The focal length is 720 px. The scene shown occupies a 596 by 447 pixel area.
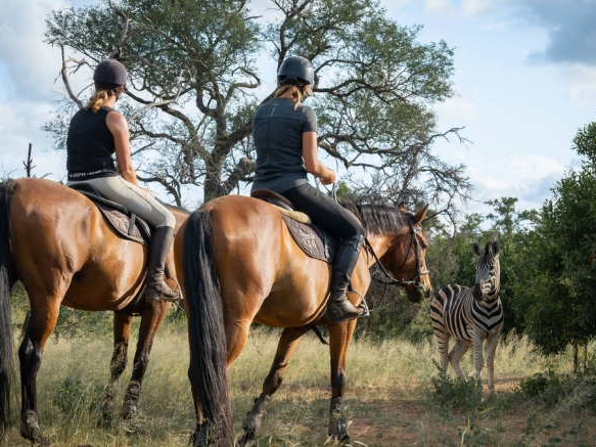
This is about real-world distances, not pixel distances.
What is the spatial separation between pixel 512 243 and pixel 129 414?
13116 millimetres

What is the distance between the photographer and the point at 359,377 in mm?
10454

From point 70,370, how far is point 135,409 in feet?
7.27

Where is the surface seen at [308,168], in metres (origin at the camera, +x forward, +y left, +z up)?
(5.68, -0.08, 0.44)

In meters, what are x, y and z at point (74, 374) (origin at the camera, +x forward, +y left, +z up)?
(8.27, 2.55, -1.73)

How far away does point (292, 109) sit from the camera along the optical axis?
5.65 m

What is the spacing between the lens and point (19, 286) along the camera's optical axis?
12.8 m

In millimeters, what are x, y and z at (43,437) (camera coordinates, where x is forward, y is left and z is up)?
(5602, 1963, -1649)

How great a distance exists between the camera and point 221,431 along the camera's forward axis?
451 cm

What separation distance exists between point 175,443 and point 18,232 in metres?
2.02

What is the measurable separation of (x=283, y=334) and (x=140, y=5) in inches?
802

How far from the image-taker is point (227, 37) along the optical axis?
77.1 feet

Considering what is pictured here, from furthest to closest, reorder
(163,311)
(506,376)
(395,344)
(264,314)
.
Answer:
(395,344) → (506,376) → (163,311) → (264,314)

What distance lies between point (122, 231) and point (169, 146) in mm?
16493

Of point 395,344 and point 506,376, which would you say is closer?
point 506,376

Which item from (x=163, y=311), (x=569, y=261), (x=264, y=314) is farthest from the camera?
(x=569, y=261)

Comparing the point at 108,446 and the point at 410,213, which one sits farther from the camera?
the point at 410,213

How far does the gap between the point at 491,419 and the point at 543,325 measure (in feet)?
5.84

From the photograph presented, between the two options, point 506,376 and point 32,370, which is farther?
point 506,376

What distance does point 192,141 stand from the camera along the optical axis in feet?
71.8

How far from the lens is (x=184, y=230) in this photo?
4.77 m

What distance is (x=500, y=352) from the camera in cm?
1401

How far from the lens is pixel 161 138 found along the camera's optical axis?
75.5ft
